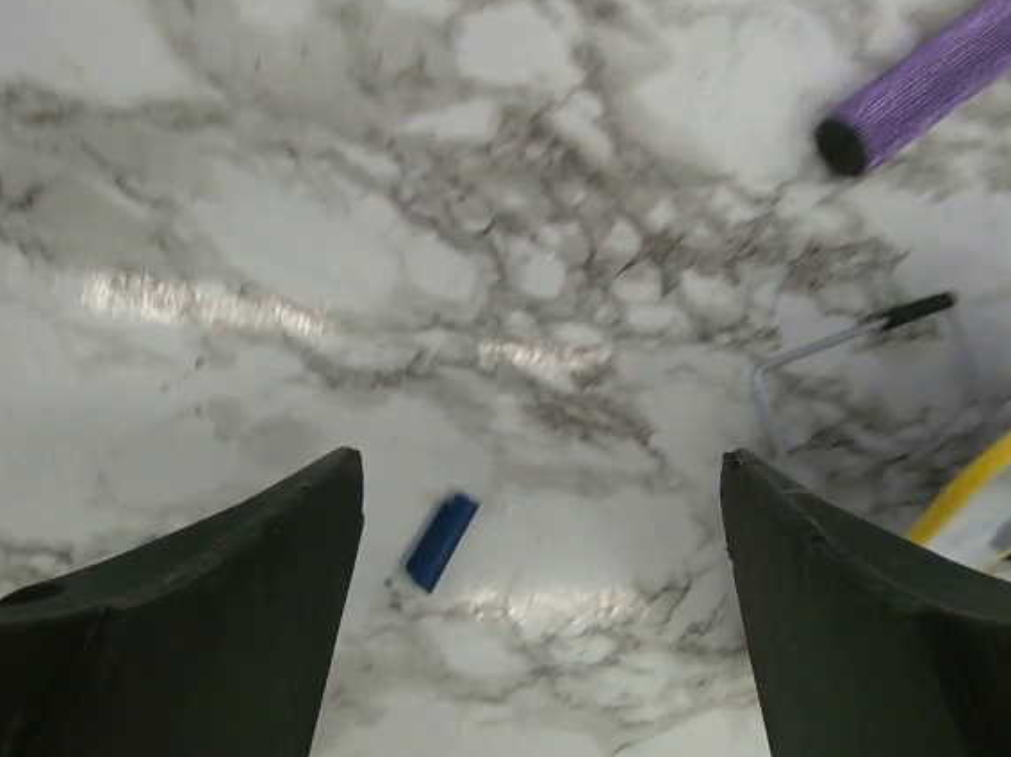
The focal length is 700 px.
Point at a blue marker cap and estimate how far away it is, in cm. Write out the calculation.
Location: (455, 512)
Opposite edges: (415, 584), (464, 495)
Size in the image = sqrt((464 - 415)**2 + (584 - 495)**2) = 102 px
Physical size ~ 4.1 cm
Depth = focal length * physical size / size in the image = 700 * 4.1 / 102 = 28.1 cm
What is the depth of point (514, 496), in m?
0.306
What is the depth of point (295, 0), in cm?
26.5
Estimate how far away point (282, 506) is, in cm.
10.6
